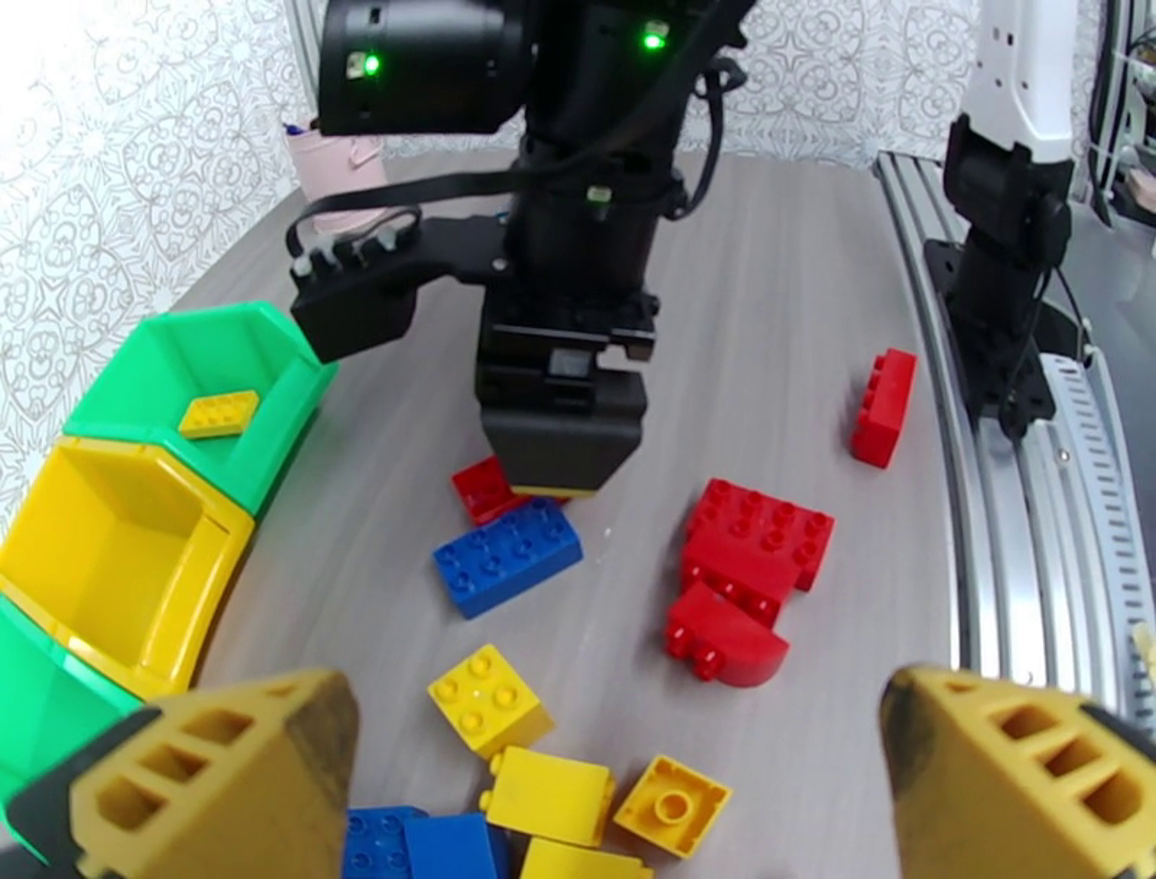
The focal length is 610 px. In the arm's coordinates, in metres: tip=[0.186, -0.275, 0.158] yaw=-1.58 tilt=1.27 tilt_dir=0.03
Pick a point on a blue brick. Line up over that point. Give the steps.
Blue brick: at (519, 551)
Going straight down, the gripper lands at: (645, 812)
Gap right in the picture ≈ -0.051 m
Gap up in the picture ≈ 0.115 m
Picture right, in the arm's axes = (cos(yaw), sin(yaw)) = (cos(-1.58), sin(-1.58)) = (-0.009, -1.000)
Picture up, in the arm's axes = (-sin(yaw), cos(yaw)) = (1.000, -0.009)
Move = gap right × picture right + gap up × picture up = -0.051 × (-0.009, -1.000) + 0.115 × (1.000, -0.009) = (0.115, 0.050) m
Goal = tip + move = (0.186, -0.275) + (0.115, 0.050) = (0.301, -0.225) m
Length of the move = √(0.115² + 0.050²) = 0.125 m
Already lined up (within 0.02 m)? 0.125 ≥ 0.02, so no
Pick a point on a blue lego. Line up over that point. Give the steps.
Blue lego: at (374, 853)
Going straight down, the gripper lands at: (645, 812)
Gap right in the picture ≈ -0.104 m
Gap up in the picture ≈ -0.026 m
Picture right, in the arm's axes = (cos(yaw), sin(yaw)) = (cos(-1.58), sin(-1.58)) = (-0.009, -1.000)
Picture up, in the arm's axes = (-sin(yaw), cos(yaw)) = (1.000, -0.009)
Move = gap right × picture right + gap up × picture up = -0.104 × (-0.009, -1.000) + (-0.026) × (1.000, -0.009) = (-0.025, 0.104) m
Goal = tip + move = (0.186, -0.275) + (-0.025, 0.104) = (0.161, -0.171) m
Length of the move = √((-0.025)² + 0.104²) = 0.107 m
Already lined up (within 0.02 m)? 0.107 ≥ 0.02, so no
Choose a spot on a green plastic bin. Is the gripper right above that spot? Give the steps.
Green plastic bin: at (178, 359)
Going straight down, the gripper lands at: (645, 812)
Gap right in the picture ≈ -0.336 m
Gap up in the picture ≈ 0.263 m
Picture right, in the arm's axes = (cos(yaw), sin(yaw)) = (cos(-1.58), sin(-1.58)) = (-0.009, -1.000)
Picture up, in the arm's axes = (-sin(yaw), cos(yaw)) = (1.000, -0.009)
Move = gap right × picture right + gap up × picture up = -0.336 × (-0.009, -1.000) + 0.263 × (1.000, -0.009) = (0.266, 0.334) m
Goal = tip + move = (0.186, -0.275) + (0.266, 0.334) = (0.452, 0.059) m
Length of the move = √(0.266² + 0.334²) = 0.427 m
Lined up (within 0.02 m)? 0.427 ≥ 0.02, so no
